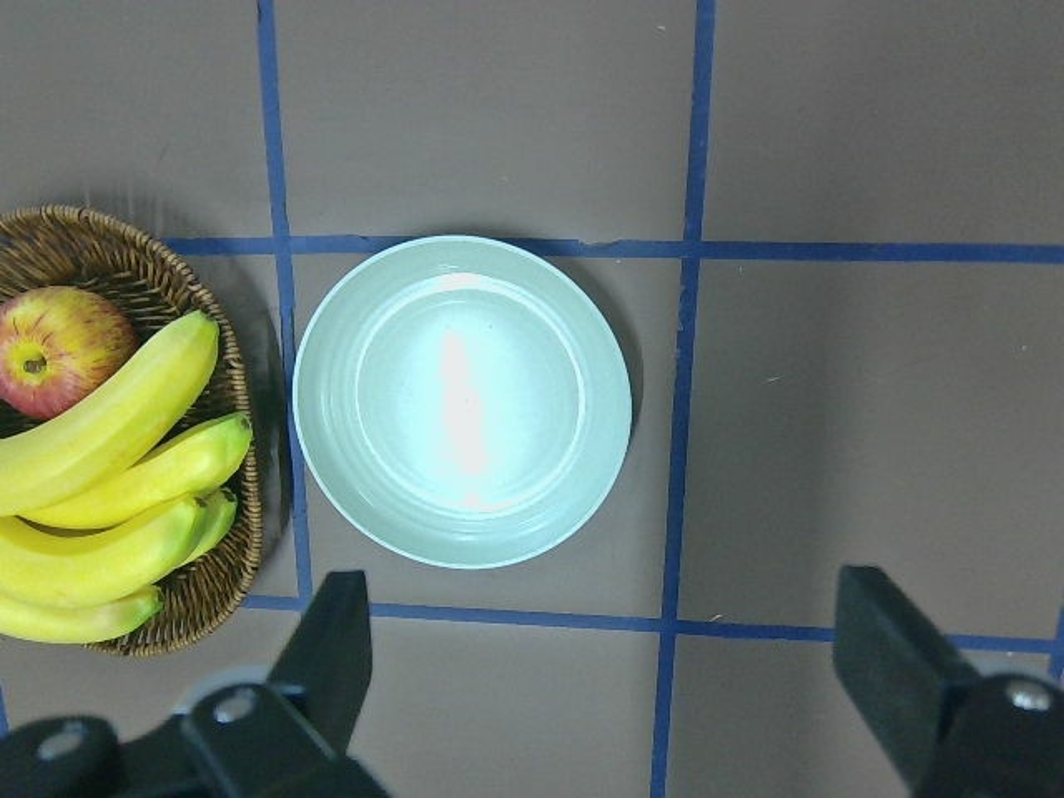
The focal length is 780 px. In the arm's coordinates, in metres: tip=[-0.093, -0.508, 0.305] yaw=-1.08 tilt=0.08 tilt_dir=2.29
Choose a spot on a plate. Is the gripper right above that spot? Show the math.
Plate: at (463, 391)
Where the gripper would land: (615, 352)
Error right in the picture ≈ -0.091 m
Error up in the picture ≈ -0.025 m
Picture right, in the arm's axes = (cos(yaw), sin(yaw)) = (cos(-1.08), sin(-1.08)) = (0.471, -0.882)
Picture up, in the arm's axes = (-sin(yaw), cos(yaw)) = (0.882, 0.471)
Move = error right × picture right + error up × picture up = -0.091 × (0.471, -0.882) + (-0.025) × (0.882, 0.471) = (-0.065, 0.068) m
Target = tip + move = (-0.093, -0.508) + (-0.065, 0.068) = (-0.158, -0.440) m
Distance to move = √((-0.065)² + 0.068²) = 0.094 m
Lined up (within 0.02 m)? 0.094 ≥ 0.02, so no
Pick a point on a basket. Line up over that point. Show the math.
Basket: at (54, 245)
Where the gripper would land: (615, 352)
Error right in the picture ≈ -0.324 m
Error up in the picture ≈ 0.064 m
Picture right, in the arm's axes = (cos(yaw), sin(yaw)) = (cos(-1.08), sin(-1.08)) = (0.471, -0.882)
Picture up, in the arm's axes = (-sin(yaw), cos(yaw)) = (0.882, 0.471)
Move = error right × picture right + error up × picture up = -0.324 × (0.471, -0.882) + 0.064 × (0.882, 0.471) = (-0.096, 0.316) m
Target = tip + move = (-0.093, -0.508) + (-0.096, 0.316) = (-0.189, -0.192) m
Distance to move = √((-0.096)² + 0.316²) = 0.330 m
Lined up to begin with (within 0.02 m)? 0.330 ≥ 0.02, so no
